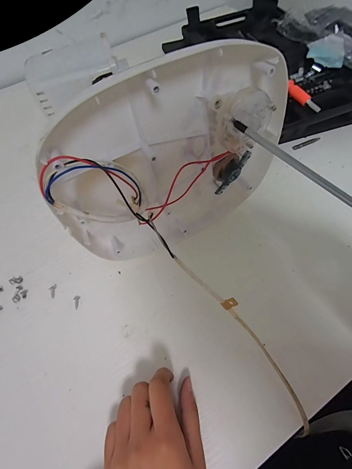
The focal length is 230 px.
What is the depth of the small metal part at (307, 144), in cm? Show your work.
Opposite edges: (292, 149), (320, 137)
Actual size ≈ 4.7 cm
Apparent size = sqrt((320 - 292)^2 + (149 - 137)^2) = 30 px
Distance = focal length * actual size / apparent size = 230 * 4.7 / 30 = 36.0 cm
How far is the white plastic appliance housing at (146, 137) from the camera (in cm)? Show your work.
Opposite edges: (37, 174), (286, 69)
Actual size ≈ 27.3 cm
Apparent size = sqrt((286 - 37)^2 + (174 - 69)^2) = 270 px
Distance = focal length * actual size / apparent size = 230 * 27.3 / 270 = 23.3 cm
